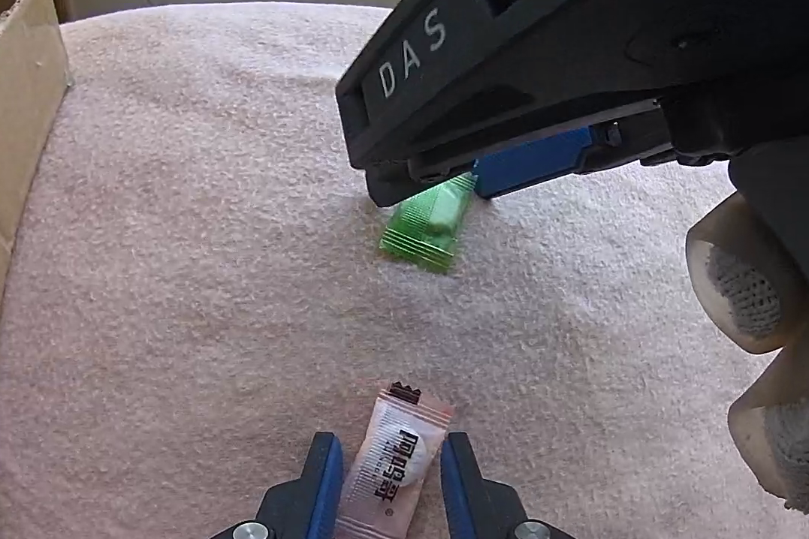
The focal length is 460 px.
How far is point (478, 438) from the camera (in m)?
0.137
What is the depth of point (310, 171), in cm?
15.7
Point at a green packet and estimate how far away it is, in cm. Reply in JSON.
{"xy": [423, 227], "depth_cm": 15.4}
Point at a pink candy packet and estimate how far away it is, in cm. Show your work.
Pixel: (406, 430)
Edges: (355, 457), (423, 483)
Size in pixels = √((423 − 355)² + (483 − 457)²) = 73 px
Actual size ≈ 2.0 cm
Depth = focal length × actual size / size in pixels = 460 × 2.0 / 73 = 12.6 cm
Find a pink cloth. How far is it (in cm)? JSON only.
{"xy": [202, 301], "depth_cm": 13.2}
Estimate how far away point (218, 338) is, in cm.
12.9
